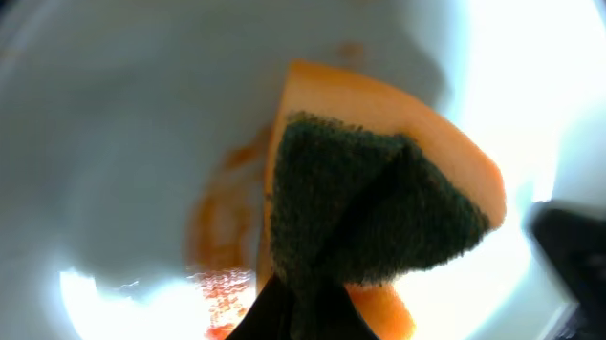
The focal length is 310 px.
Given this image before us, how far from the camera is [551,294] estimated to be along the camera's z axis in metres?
0.143

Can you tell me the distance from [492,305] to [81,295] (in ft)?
0.518

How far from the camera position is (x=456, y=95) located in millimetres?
98

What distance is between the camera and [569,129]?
115 mm

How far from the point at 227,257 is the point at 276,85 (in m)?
0.054

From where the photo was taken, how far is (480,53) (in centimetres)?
9.5

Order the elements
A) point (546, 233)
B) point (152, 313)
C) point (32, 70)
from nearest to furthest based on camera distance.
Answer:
point (32, 70) < point (152, 313) < point (546, 233)

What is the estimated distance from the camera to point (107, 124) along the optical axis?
0.075 meters

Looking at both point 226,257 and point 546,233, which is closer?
point 226,257

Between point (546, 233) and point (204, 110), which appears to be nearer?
point (204, 110)

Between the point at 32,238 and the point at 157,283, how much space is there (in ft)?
0.109

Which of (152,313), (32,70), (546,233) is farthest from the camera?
(546,233)

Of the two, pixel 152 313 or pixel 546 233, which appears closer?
pixel 152 313

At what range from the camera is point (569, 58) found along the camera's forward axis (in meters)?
0.104

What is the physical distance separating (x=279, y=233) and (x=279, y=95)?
1.46 inches

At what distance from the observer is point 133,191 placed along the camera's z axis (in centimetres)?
8.2

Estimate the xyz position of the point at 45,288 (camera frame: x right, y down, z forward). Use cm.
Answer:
(-6.9, 3.2, 8.3)

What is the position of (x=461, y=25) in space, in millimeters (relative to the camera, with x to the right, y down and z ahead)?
(47, -43, 91)

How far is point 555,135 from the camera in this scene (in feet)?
0.373

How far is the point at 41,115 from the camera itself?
0.071 m

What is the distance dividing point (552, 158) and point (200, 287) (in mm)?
136

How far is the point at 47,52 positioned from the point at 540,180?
6.31 inches

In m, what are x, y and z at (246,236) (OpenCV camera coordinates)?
(-0.018, 0.021, 0.097)
